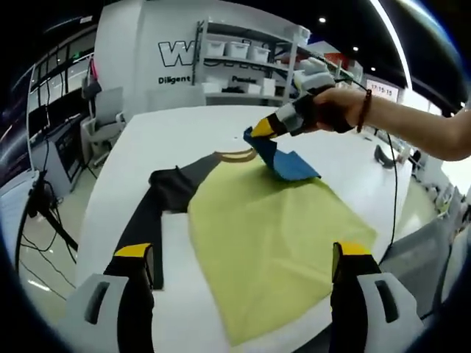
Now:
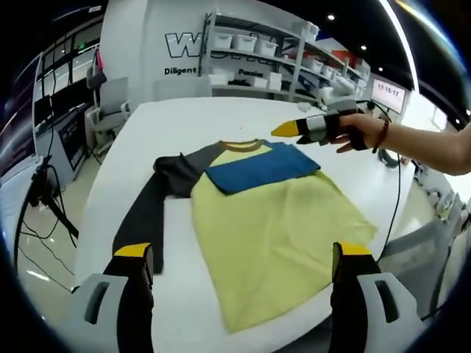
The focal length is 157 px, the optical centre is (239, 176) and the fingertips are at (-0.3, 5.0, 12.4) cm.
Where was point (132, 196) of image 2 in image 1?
[129, 211]
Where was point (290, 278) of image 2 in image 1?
[290, 289]
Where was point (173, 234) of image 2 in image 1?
[171, 249]
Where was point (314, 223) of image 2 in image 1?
[313, 232]
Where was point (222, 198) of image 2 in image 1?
[219, 210]
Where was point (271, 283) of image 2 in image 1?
[272, 295]
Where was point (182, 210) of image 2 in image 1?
[179, 225]
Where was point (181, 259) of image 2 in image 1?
[180, 273]
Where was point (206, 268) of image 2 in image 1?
[205, 282]
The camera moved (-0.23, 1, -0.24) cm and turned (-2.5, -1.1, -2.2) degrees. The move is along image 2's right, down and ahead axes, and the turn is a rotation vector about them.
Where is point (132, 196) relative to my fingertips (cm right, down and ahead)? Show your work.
Same point in image 1: (129, 211)
Lens distortion: too large to triangulate
Estimated depth ≈ 26.3 cm
Right of the camera ≈ -21.8 cm
Down from the camera ≈ 4.1 cm
From the fingertips = (right, down, depth) - fingertips = (-21.8, 4.1, 26.3) - (-0.3, 5.0, 12.4) = (-21.5, -0.9, 13.9) cm
If I closed now, would that point be between the fingertips? no
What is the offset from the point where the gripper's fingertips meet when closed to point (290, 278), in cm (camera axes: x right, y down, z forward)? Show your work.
Same point in image 1: (290, 289)
Lens distortion: too large to triangulate
Estimated depth ≈ 18.6 cm
Right of the camera ≈ 7.5 cm
Down from the camera ≈ 15.0 cm
From the fingertips = (right, down, depth) - fingertips = (7.5, 15.0, 18.6) - (-0.3, 5.0, 12.4) = (7.8, 10.0, 6.2) cm
If I closed now, would that point be between the fingertips? no
